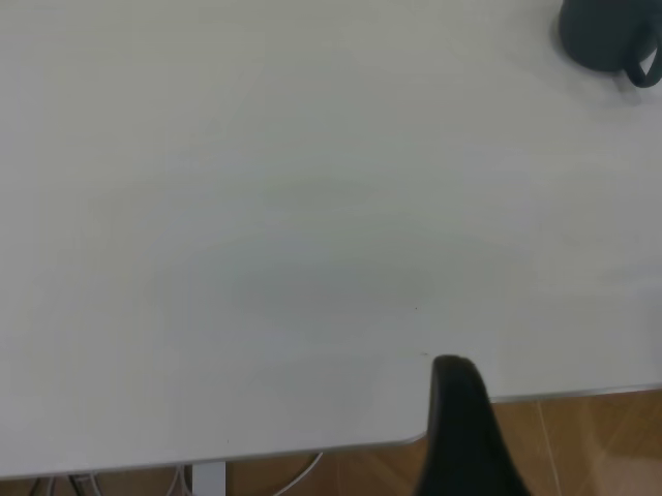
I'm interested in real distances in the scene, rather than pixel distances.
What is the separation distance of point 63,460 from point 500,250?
335 mm

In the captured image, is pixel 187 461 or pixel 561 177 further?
pixel 561 177

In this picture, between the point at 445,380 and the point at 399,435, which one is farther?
the point at 399,435

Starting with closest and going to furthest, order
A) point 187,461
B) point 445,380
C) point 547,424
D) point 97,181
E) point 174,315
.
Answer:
point 445,380, point 187,461, point 174,315, point 97,181, point 547,424

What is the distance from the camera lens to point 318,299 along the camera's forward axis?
0.46 meters

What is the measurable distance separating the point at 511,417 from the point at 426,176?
94.6 centimetres

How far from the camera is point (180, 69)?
0.55 m

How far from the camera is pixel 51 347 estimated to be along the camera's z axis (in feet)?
1.46

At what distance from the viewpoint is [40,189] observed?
500mm

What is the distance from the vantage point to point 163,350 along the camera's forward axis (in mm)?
444

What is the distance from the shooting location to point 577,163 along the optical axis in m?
0.51

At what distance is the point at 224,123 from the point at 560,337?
312 millimetres

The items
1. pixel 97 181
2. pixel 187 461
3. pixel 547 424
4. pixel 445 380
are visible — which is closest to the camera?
pixel 445 380

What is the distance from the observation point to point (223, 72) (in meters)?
0.55

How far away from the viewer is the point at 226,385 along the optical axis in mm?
433

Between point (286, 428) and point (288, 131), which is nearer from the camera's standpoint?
point (286, 428)

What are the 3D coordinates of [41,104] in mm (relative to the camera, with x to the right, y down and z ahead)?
(-248, -127, 537)

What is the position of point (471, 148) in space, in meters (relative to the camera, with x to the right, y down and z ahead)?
(0.109, -0.088, 0.519)

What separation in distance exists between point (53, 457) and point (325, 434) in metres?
0.18

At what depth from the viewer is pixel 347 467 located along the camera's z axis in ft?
4.00

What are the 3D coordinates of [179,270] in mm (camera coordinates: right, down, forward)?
(-118, 11, 471)

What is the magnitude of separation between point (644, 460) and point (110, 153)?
121.3 centimetres

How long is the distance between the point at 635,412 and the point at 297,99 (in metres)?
1.12
